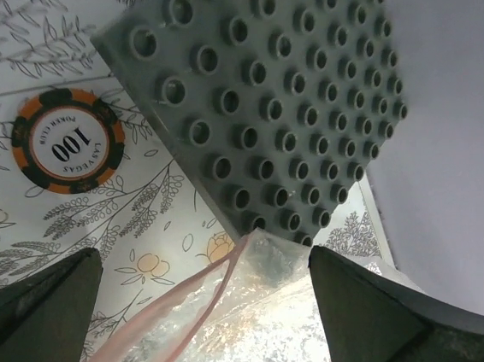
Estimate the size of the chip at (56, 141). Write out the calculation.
Real span ≈ 3.9 cm
Edge pixels: (12, 141), (123, 141)
Span in pixels = 123 - 12 = 111 px
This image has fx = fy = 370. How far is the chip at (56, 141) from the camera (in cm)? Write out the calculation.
Depth = focal length · real span / span in pixels = 370 · 3.9 / 111 = 13.0 cm
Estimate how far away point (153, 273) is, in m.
0.181
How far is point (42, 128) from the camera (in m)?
0.131
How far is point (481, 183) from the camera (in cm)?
19.5
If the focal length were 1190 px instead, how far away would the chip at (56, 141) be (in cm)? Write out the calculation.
Depth = focal length · real span / span in pixels = 1190 · 3.9 / 111 = 41.8 cm
